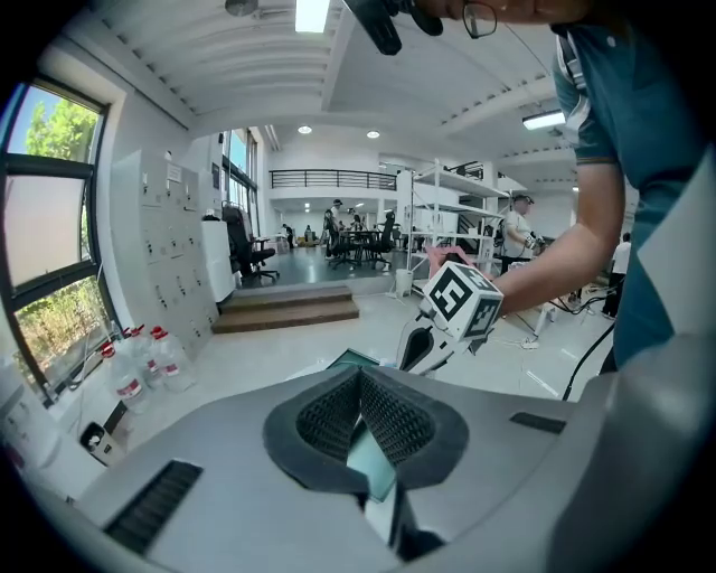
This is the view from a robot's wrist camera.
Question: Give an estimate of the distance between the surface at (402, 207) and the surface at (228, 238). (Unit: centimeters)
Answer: 849.1cm

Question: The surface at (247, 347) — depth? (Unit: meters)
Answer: 1.723m

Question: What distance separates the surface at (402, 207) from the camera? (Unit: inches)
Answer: 343.1in

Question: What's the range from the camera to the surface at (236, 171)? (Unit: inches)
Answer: 161.1in

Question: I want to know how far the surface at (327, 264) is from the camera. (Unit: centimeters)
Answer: 438.1cm

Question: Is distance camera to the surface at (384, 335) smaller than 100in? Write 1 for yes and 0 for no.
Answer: 1

